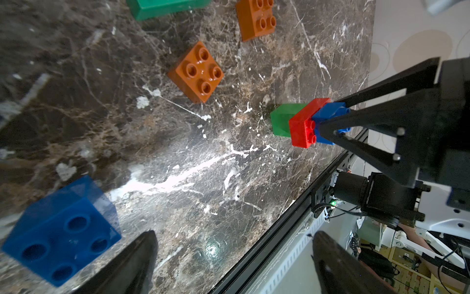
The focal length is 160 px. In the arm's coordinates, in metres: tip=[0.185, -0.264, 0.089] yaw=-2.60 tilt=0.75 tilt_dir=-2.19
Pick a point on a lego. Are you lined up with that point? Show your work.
Lego: pixel (196, 75)
Where the gripper would land if it went straight down: (177, 190)
Offset right in the image: about 0.010 m
Offset up in the image: about 0.094 m
Image right, in the arm's axes = (cos(yaw), sin(yaw)) = (cos(-2.60), sin(-2.60)) = (-0.857, -0.516)
Image up, in the arm's axes = (-sin(yaw), cos(yaw)) = (0.516, -0.857)
Move = offset right * image right + offset up * image up = 0.010 * (-0.857, -0.516) + 0.094 * (0.516, -0.857) = (0.040, -0.086) m
Goal = tip + move = (0.185, -0.264) + (0.040, -0.086) = (0.225, -0.350) m
Length of the move = sqrt(0.040^2 + (-0.086)^2) = 0.095 m
Lined up (within 0.02 m)? 0.095 >= 0.02, so no
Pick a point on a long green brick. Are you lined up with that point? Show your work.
Long green brick: pixel (284, 112)
Where the gripper would land if it went straight down: (177, 190)
Offset right in the image: about 0.133 m
Offset up in the image: about 0.067 m
Image right, in the arm's axes = (cos(yaw), sin(yaw)) = (cos(-2.60), sin(-2.60)) = (-0.857, -0.516)
Image up, in the arm's axes = (-sin(yaw), cos(yaw)) = (0.516, -0.857)
Move = offset right * image right + offset up * image up = 0.133 * (-0.857, -0.516) + 0.067 * (0.516, -0.857) = (-0.079, -0.126) m
Goal = tip + move = (0.185, -0.264) + (-0.079, -0.126) = (0.106, -0.390) m
Length of the move = sqrt((-0.079)^2 + (-0.126)^2) = 0.149 m
Lined up (within 0.02 m)? 0.149 >= 0.02, so no
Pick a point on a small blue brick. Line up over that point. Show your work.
Small blue brick: pixel (66, 230)
Where the gripper would land if it went straight down: (177, 190)
Offset right in the image: about -0.070 m
Offset up in the image: about 0.018 m (measured parallel to the ground, though from here the point appears below the landing spot)
Image right, in the arm's axes = (cos(yaw), sin(yaw)) = (cos(-2.60), sin(-2.60)) = (-0.857, -0.516)
Image up, in the arm's axes = (-sin(yaw), cos(yaw)) = (0.516, -0.857)
Move = offset right * image right + offset up * image up = -0.070 * (-0.857, -0.516) + 0.018 * (0.516, -0.857) = (0.069, 0.021) m
Goal = tip + move = (0.185, -0.264) + (0.069, 0.021) = (0.254, -0.243) m
Length of the move = sqrt(0.069^2 + 0.021^2) = 0.072 m
Already lined up (within 0.02 m)? 0.072 >= 0.02, so no
